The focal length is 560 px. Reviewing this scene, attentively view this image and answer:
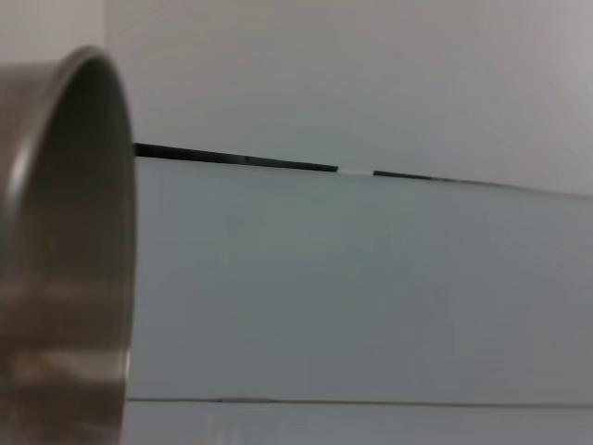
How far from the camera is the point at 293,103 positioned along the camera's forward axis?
85.8 cm

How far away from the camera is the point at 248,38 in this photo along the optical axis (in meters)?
0.797

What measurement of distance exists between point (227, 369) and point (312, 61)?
46.7 cm

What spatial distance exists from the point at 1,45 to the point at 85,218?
188 millimetres

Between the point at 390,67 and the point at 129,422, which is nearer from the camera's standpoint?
the point at 129,422

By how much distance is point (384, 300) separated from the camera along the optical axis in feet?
2.253

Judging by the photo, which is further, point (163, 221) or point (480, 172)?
point (480, 172)

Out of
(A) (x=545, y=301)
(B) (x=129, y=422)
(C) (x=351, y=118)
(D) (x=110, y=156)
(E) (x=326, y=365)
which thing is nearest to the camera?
(D) (x=110, y=156)

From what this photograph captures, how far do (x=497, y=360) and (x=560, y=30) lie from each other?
48.3 centimetres

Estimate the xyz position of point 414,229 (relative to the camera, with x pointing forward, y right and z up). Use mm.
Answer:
(818, 163, -8)

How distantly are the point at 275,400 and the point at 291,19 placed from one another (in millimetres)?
513

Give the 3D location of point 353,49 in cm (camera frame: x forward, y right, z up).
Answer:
(81.1, 7.3, 25.1)

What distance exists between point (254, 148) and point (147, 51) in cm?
21.3

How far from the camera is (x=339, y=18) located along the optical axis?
78.4 centimetres

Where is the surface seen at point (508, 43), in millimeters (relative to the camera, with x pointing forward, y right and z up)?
(815, 295, 260)

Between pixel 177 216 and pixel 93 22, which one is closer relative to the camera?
pixel 93 22

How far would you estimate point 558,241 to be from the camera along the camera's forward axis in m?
0.842

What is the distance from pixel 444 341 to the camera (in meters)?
0.646

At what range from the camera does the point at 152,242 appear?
715 mm

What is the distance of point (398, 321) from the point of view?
26.04 inches

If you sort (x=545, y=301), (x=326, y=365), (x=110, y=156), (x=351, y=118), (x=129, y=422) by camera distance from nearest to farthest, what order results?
(x=110, y=156) → (x=129, y=422) → (x=326, y=365) → (x=545, y=301) → (x=351, y=118)

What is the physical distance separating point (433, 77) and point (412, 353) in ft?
1.402

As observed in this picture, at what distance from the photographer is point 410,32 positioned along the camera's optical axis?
800 millimetres
